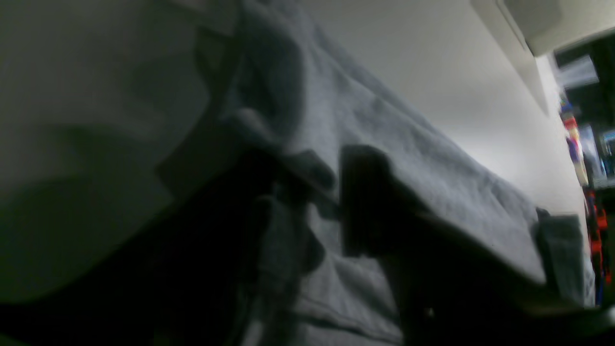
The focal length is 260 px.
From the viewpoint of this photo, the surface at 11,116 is seven centimetres away.
